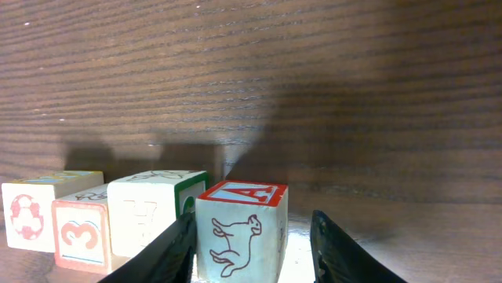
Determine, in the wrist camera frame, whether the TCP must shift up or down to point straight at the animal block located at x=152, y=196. up
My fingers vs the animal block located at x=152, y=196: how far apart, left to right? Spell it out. left thirty-five millimetres
